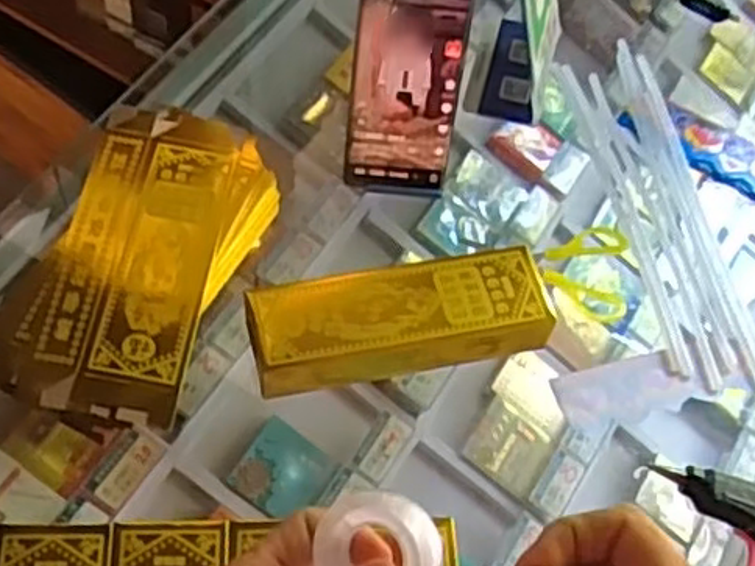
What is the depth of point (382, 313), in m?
0.593
